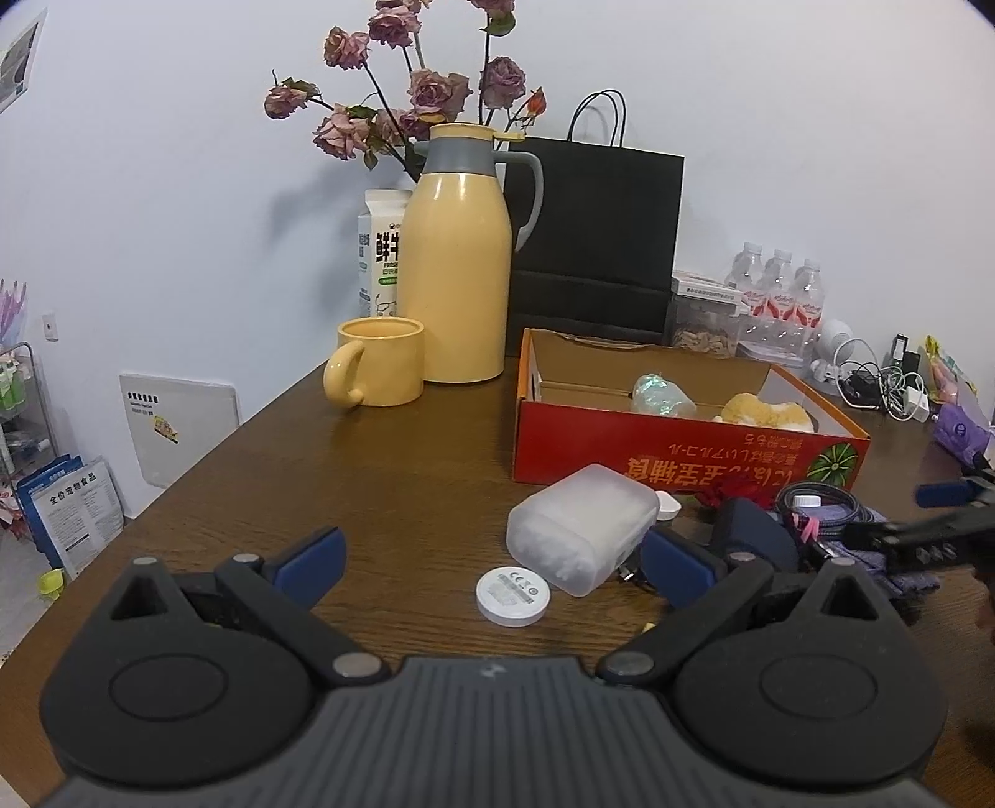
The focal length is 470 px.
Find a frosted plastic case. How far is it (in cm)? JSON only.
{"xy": [582, 526], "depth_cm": 25.6}
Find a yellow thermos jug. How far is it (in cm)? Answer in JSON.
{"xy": [454, 262], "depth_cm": 50.3}
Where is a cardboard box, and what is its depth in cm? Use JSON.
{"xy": [575, 383], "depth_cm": 56.4}
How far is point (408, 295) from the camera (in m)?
0.530
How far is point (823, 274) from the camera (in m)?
0.676
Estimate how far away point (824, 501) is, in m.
0.314
